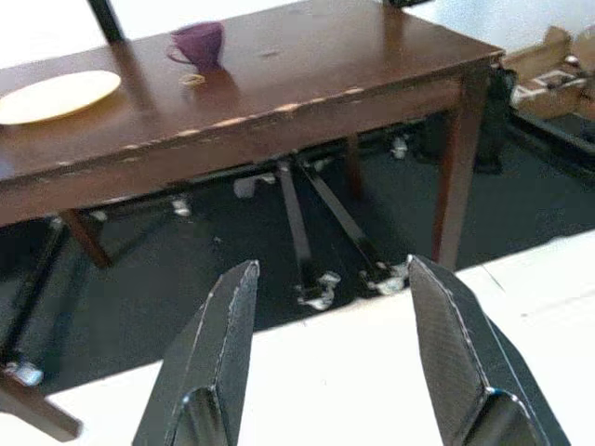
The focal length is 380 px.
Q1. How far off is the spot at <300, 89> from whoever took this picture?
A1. 20.8 inches

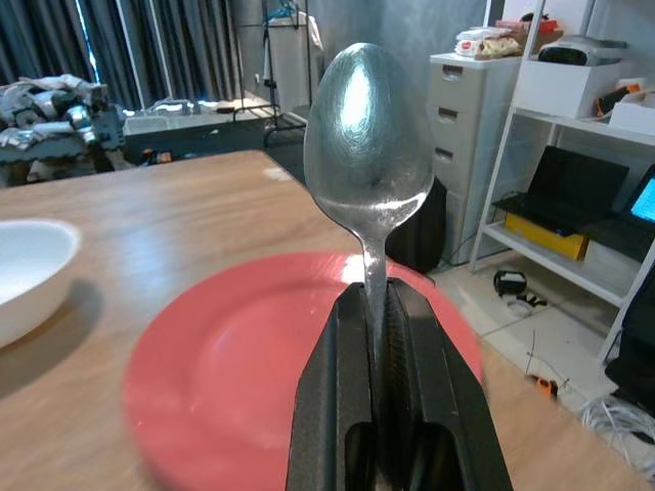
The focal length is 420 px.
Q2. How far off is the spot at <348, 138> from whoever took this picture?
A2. 4.8 inches

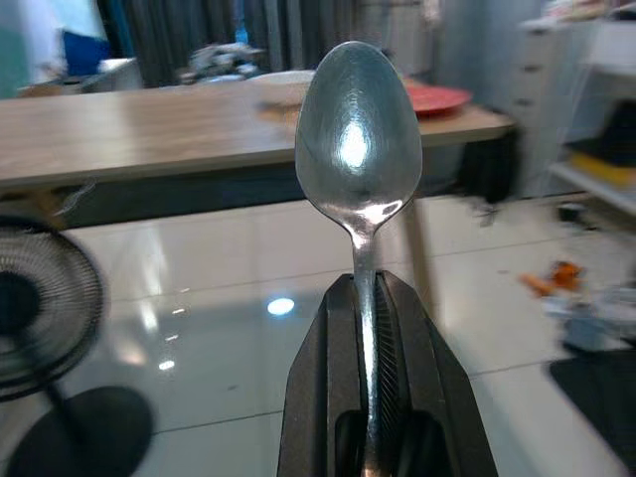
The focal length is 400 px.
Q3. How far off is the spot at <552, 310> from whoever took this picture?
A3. 45.0 inches

